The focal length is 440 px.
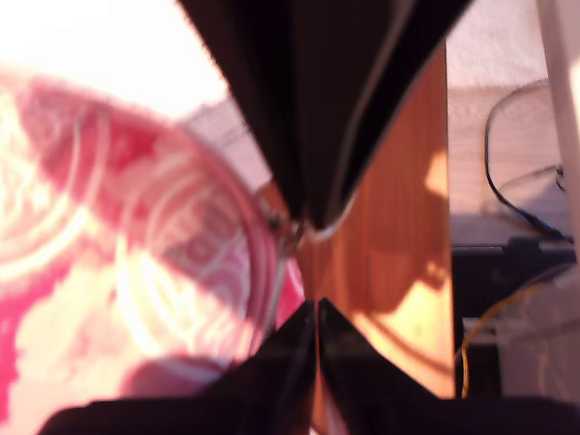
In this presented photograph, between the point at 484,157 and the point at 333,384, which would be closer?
the point at 333,384

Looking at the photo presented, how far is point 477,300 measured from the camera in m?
0.81

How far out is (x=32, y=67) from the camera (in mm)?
248

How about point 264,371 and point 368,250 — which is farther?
point 368,250

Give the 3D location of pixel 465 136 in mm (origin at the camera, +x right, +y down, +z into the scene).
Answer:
(401, -186, 995)

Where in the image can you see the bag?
[102,271]

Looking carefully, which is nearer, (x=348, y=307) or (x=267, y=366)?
(x=267, y=366)

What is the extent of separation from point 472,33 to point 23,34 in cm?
106.0

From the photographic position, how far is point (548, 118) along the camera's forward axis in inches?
38.91

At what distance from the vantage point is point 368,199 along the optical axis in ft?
0.65

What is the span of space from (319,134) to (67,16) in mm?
242

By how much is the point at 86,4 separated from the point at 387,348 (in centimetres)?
24.8

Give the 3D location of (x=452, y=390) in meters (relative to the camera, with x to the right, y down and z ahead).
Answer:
(0.064, 0.068, 0.170)

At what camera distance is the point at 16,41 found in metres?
0.26

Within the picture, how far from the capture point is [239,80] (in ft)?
0.25

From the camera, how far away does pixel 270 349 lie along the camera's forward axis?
0.10m

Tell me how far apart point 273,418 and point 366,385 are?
0.065 feet

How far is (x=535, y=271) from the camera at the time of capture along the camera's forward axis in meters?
0.81
